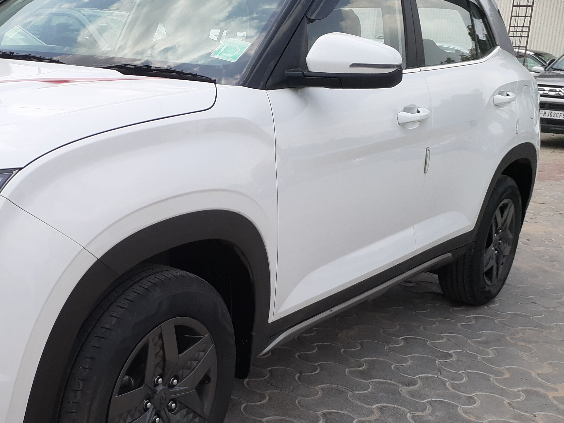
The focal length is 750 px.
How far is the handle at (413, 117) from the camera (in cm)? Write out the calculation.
Endpoints: (397, 116), (429, 116)
Actual span ≈ 12.2 cm
Span in pixels = 429 − 397 = 32 px
Distance = focal length × actual span ÷ span in pixels = 750 × 12.2 ÷ 32 = 285.9 cm
